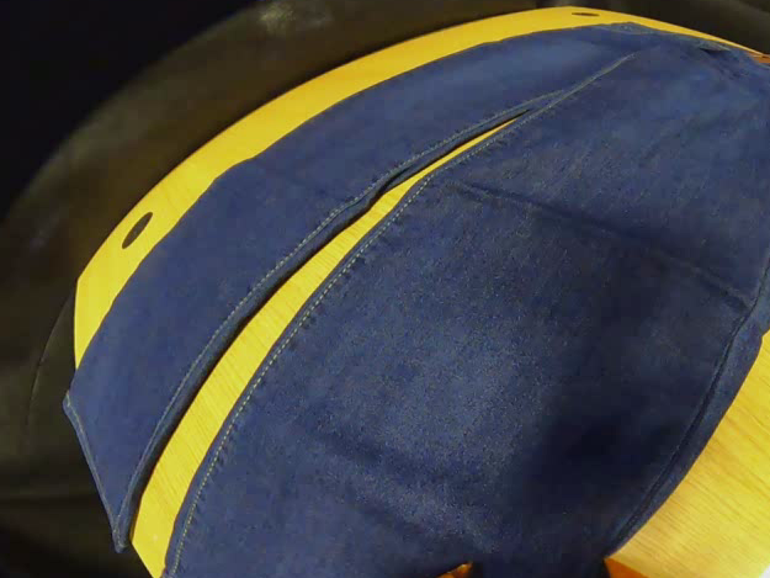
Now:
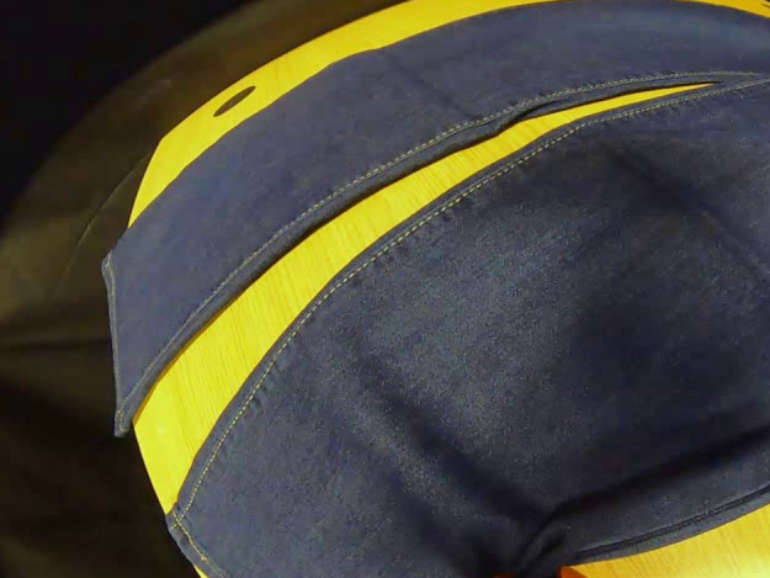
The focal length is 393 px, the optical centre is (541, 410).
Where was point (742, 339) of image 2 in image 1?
[608, 290]
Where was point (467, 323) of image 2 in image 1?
[384, 351]
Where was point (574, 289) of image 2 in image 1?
[458, 299]
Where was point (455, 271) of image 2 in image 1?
[363, 316]
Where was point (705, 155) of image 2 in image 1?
[531, 171]
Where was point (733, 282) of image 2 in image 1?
[583, 252]
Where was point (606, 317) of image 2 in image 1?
[490, 311]
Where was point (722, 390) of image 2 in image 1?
[608, 333]
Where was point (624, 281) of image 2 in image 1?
[495, 281]
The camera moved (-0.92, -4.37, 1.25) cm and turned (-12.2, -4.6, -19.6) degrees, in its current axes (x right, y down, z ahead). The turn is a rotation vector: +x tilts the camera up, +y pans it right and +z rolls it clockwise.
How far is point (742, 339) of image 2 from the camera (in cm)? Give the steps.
Match in image 1: (608, 290)
Lens distortion: too large to triangulate
Depth ≈ 12.4 cm
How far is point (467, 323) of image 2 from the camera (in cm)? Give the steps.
Match in image 1: (384, 351)
Lens distortion: too large to triangulate
Depth ≈ 13.6 cm
